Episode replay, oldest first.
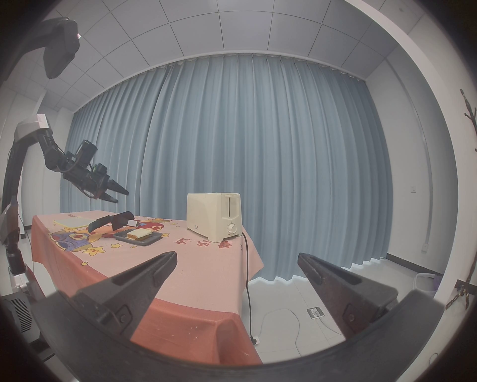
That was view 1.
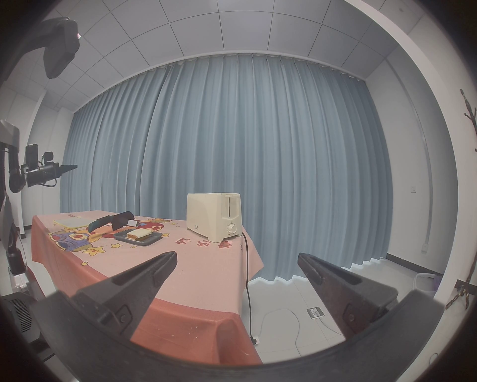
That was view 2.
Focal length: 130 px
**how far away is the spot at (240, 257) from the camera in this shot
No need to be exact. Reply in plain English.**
Maybe 12 in.

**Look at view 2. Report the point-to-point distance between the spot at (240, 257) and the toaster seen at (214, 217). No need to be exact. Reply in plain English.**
About 6 in, straight-line.

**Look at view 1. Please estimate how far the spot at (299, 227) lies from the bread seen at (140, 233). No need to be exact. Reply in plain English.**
I get 50 in.

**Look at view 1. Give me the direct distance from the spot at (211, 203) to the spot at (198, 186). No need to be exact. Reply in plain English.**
Roughly 34 in in a straight line.

